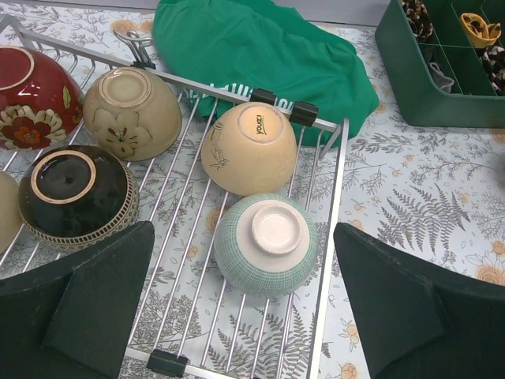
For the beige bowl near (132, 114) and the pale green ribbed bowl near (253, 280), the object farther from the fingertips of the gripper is the beige bowl.
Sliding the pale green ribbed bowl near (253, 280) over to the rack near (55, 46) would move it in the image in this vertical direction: up.
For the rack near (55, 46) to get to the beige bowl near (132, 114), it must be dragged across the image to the right.
